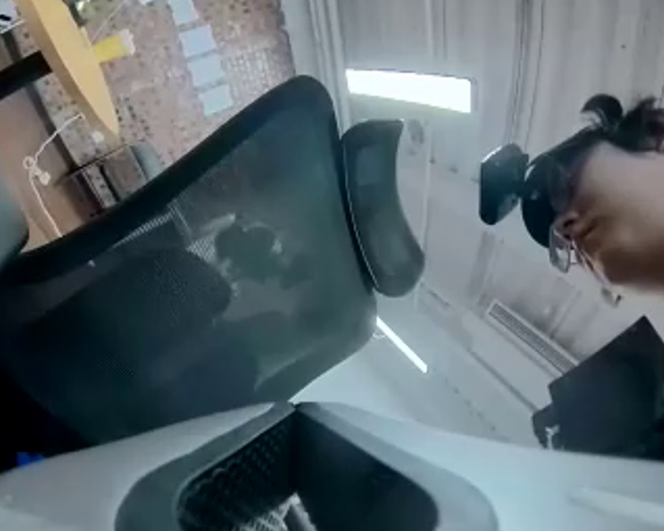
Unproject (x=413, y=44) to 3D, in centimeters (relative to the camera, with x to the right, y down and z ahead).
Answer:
(62.8, -156.2, 194.7)

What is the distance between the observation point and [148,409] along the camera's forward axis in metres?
0.360

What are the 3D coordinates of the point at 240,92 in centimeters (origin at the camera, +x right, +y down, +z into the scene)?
(-74.0, -145.2, 231.9)

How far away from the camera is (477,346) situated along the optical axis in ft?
9.280

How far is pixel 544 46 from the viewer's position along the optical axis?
1406 millimetres

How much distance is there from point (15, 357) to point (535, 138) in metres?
2.434

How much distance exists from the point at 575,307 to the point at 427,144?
162.0cm

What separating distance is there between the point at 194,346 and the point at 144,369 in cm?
7.0

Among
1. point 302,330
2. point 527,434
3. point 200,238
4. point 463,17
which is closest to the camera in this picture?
point 200,238

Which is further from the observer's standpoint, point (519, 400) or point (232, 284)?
point (519, 400)

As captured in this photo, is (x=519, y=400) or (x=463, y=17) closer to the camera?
(x=463, y=17)

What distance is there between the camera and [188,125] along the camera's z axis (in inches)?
86.94

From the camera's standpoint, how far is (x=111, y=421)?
1.088 feet

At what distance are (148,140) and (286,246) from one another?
2.316 meters

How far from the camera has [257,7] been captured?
2038 millimetres

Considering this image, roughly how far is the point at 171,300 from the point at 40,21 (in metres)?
0.435

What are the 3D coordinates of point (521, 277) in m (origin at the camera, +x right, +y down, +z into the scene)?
(1.526, 0.116, 2.403)

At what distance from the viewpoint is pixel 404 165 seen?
2.613 m

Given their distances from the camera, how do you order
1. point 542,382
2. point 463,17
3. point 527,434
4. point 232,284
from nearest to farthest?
point 232,284, point 463,17, point 542,382, point 527,434

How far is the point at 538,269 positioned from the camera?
87.54 inches

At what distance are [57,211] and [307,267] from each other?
178.3 centimetres

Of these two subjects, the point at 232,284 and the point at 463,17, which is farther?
the point at 463,17

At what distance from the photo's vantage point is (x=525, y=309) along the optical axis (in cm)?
250.8
